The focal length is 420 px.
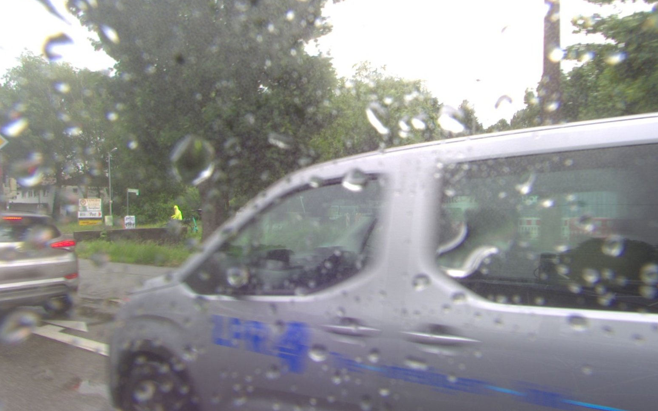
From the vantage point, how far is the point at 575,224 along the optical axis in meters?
1.32

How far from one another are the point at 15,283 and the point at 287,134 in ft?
20.7

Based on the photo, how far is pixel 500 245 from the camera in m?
1.44

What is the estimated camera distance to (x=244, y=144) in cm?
1176

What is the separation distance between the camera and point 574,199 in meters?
1.35

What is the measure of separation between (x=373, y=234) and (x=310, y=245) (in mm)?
324

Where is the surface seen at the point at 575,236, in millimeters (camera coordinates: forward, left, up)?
(1353, -818, -99)

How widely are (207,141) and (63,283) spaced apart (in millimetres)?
5135

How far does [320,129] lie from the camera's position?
11443 millimetres

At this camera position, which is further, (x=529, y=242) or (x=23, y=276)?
(x=23, y=276)

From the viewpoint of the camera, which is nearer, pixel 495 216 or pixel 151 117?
pixel 495 216

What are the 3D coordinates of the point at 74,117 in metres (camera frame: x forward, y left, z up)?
(48.15, 28.14, 9.37)

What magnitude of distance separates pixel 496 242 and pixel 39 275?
6.72m

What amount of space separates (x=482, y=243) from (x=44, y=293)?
263 inches

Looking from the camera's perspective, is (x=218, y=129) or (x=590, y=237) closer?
(x=590, y=237)

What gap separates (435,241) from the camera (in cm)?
159

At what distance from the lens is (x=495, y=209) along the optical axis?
4.83 feet

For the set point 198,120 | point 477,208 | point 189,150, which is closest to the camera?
point 477,208

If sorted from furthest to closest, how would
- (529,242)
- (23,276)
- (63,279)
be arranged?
(63,279), (23,276), (529,242)

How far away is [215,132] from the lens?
10868 millimetres

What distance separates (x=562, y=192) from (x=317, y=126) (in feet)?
34.1

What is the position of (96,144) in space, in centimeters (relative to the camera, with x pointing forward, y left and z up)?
(5816, 3123, 784)

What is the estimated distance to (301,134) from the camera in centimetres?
1085
